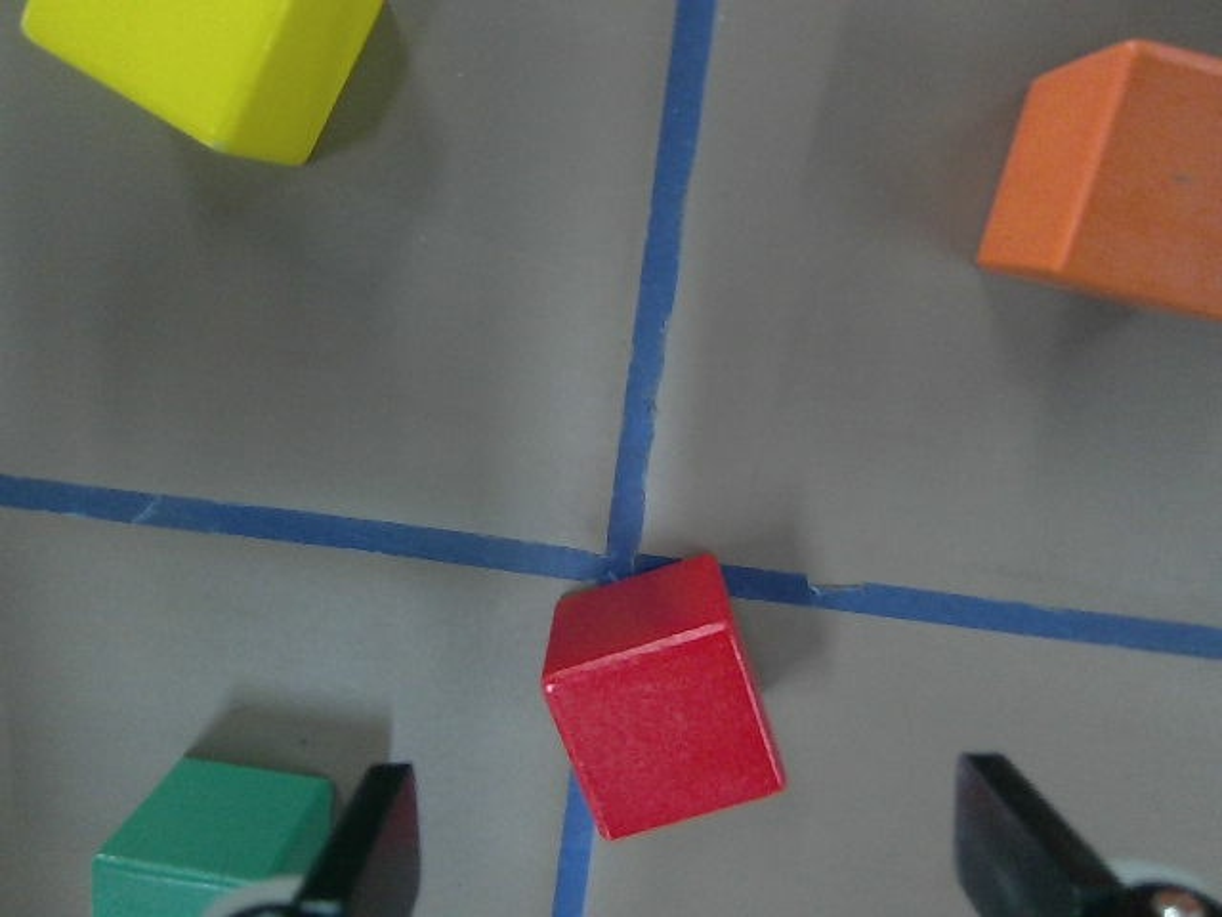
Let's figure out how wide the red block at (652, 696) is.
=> 49 millimetres
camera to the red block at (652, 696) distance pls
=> 215 millimetres
